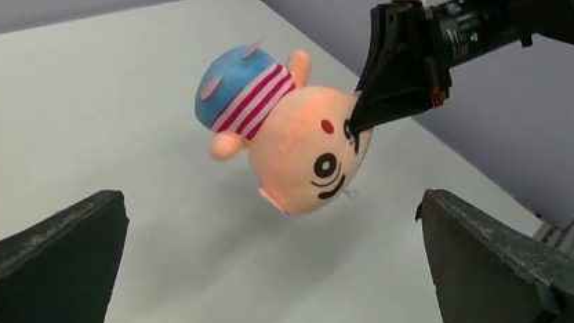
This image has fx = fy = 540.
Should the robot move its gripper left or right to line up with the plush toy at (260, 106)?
left
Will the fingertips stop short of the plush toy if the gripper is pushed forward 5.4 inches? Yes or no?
yes
